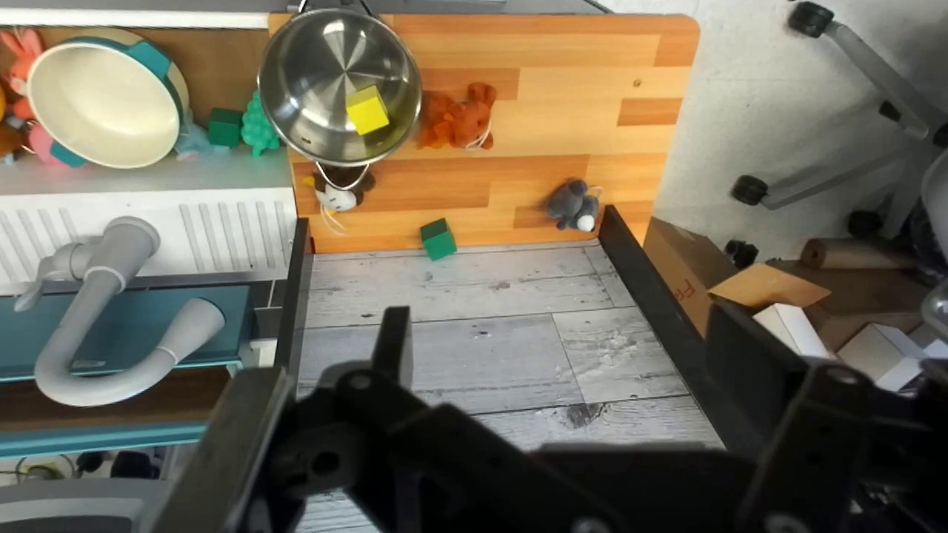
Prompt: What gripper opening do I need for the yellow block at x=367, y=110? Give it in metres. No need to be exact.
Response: Somewhere near 0.04 metres.

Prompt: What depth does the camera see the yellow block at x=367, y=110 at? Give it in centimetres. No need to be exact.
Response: I'd estimate 49 centimetres.

